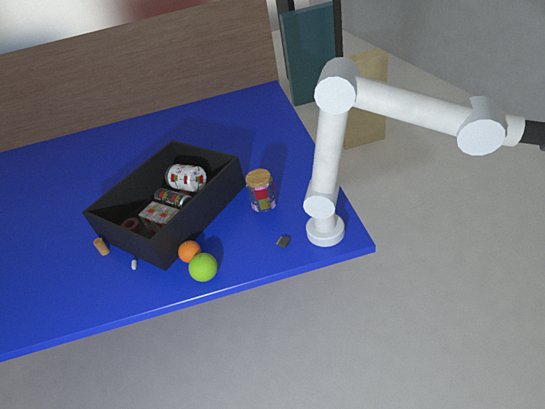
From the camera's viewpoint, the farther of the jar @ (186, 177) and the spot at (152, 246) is the jar @ (186, 177).
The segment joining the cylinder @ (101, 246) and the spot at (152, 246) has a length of 0.2m.
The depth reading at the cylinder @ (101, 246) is 1.2m.
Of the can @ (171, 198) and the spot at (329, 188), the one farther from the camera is the can @ (171, 198).
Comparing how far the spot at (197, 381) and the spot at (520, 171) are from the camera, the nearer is the spot at (197, 381).
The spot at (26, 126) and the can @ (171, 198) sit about 1.0m from each other.
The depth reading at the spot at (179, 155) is 1.4m.
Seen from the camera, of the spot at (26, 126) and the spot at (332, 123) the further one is the spot at (26, 126).
